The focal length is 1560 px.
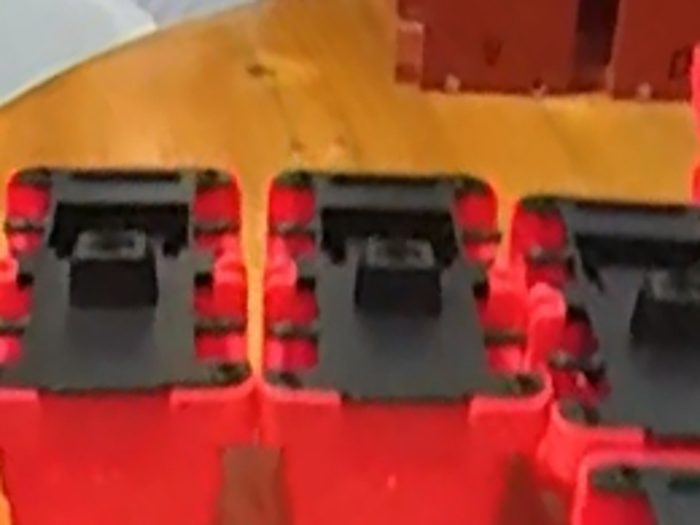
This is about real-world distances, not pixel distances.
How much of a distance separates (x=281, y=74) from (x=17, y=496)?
0.53 meters

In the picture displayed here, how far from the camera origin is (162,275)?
0.46 m

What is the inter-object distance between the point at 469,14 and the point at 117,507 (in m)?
0.50

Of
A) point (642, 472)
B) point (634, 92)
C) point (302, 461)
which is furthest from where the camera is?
point (634, 92)

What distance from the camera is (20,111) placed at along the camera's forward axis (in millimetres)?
866

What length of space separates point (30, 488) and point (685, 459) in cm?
18.2

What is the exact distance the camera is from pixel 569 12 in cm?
87.7

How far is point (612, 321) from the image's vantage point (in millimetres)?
464

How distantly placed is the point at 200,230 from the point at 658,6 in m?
0.43

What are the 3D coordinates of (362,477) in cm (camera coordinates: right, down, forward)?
(0.3, 6.0, 43.1)

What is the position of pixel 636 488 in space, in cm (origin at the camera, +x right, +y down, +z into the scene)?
(7.2, 5.7, 39.1)

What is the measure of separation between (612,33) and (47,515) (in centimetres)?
52.3

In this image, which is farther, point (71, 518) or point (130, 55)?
point (130, 55)

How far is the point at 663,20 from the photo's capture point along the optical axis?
2.832 ft

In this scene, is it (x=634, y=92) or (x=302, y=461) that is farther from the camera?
(x=634, y=92)

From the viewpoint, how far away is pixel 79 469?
43.7cm

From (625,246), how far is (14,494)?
214 millimetres

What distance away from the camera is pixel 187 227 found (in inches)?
20.25

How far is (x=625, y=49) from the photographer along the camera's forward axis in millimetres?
868

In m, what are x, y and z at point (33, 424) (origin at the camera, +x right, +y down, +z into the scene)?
(-0.085, 0.044, 0.418)

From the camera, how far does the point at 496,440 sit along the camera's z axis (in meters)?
0.42

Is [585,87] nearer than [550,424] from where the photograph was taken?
No

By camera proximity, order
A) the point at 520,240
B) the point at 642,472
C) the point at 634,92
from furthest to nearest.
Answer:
the point at 634,92 > the point at 520,240 > the point at 642,472
